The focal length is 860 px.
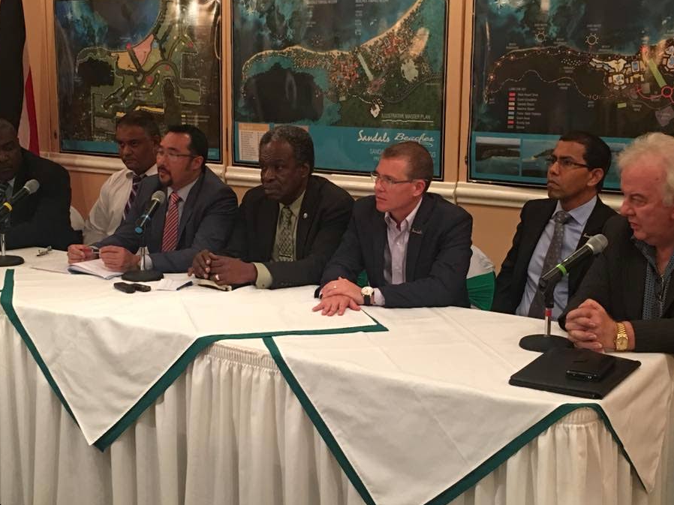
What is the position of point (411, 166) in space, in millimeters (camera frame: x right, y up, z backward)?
(285, 326, -3292)

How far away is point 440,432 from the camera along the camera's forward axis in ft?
7.25

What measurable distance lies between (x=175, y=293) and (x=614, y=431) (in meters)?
1.70

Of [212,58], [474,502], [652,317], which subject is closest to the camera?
[474,502]

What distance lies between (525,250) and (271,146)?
1.18 meters

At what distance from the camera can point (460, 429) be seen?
218cm

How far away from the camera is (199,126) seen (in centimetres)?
523

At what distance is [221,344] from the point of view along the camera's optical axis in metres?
2.59

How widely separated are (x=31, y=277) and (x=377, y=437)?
1.81 m

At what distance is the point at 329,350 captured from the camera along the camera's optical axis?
2509 mm

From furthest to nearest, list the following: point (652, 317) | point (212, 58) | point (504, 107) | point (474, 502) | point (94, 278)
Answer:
1. point (212, 58)
2. point (504, 107)
3. point (94, 278)
4. point (652, 317)
5. point (474, 502)

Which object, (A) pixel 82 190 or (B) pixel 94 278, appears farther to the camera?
(A) pixel 82 190

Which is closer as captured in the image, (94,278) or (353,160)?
(94,278)

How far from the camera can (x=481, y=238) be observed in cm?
439

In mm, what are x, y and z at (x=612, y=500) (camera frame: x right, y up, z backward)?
(687, -618, -2152)

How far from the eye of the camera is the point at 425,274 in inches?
132

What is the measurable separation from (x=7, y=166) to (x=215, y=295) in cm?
177

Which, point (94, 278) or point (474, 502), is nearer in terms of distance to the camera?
point (474, 502)

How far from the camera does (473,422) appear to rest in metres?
2.16

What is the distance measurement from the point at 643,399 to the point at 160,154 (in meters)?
2.49

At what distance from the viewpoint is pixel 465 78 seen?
14.1 feet

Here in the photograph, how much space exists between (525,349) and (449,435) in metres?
0.47

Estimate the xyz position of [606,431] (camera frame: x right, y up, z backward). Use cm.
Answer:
(66, -44, -212)
